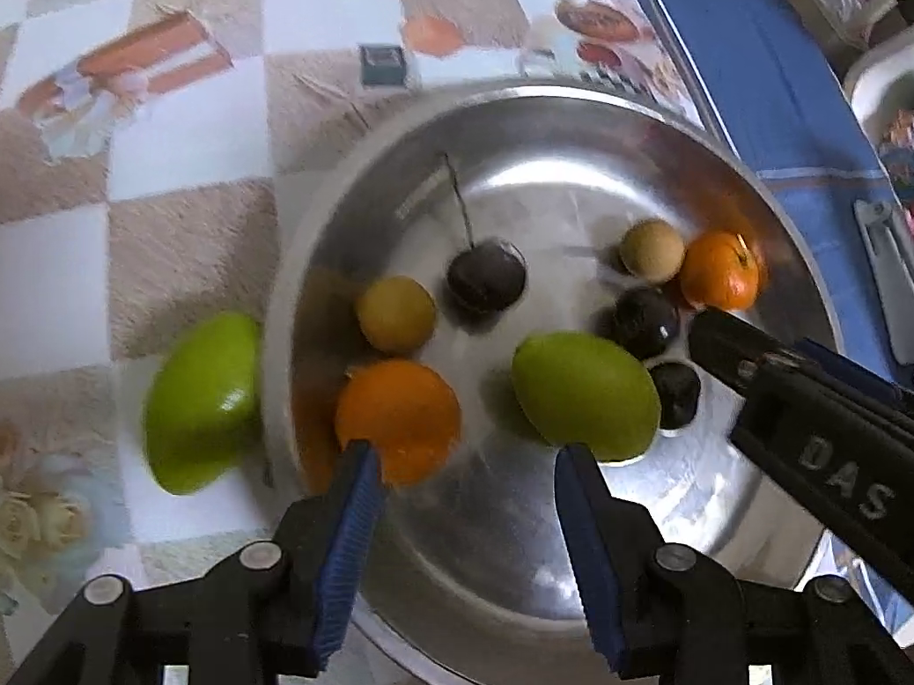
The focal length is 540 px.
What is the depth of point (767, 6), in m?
0.347
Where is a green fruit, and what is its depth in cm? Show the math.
Position in the image: (584, 389)
Edges: (511, 371), (658, 417)
Apparent size = √((658 − 511)² + (417 − 371)²) = 154 px
Physical size ≈ 5.0 cm
Distance = focal length × physical size ÷ apparent size = 540 × 5.0 ÷ 154 = 17.5 cm
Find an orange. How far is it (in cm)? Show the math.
Position in the image: (398, 405)
Edges: (350, 377), (447, 458)
Apparent size = √((447 − 350)² + (458 − 377)²) = 126 px
Physical size ≈ 3.6 cm
Distance = focal length × physical size ÷ apparent size = 540 × 3.6 ÷ 126 = 15.4 cm
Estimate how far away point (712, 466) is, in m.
0.204
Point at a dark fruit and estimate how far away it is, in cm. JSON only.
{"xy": [676, 381], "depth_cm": 18.6}
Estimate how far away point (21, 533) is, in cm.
12.7
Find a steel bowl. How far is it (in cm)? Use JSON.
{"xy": [471, 600], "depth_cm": 16.2}
